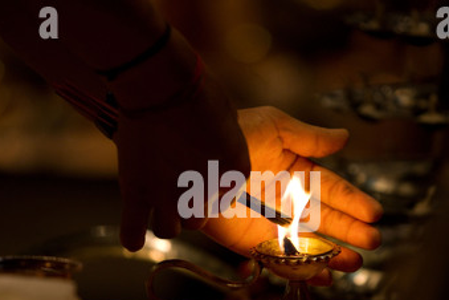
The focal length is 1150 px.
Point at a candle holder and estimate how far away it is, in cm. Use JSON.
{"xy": [274, 263], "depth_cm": 97.6}
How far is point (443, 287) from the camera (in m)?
0.718
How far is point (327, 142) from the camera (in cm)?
109.1
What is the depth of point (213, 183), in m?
0.978
